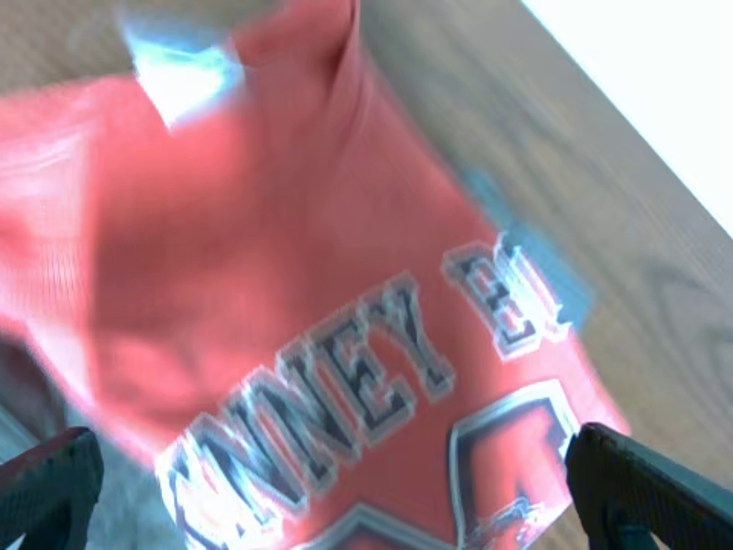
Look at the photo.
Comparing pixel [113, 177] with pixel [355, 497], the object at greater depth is pixel [113, 177].
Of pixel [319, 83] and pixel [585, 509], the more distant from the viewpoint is pixel [319, 83].
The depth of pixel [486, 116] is 395 millimeters.
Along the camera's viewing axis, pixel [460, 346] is 197 millimeters out.
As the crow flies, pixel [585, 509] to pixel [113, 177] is 251 millimeters.
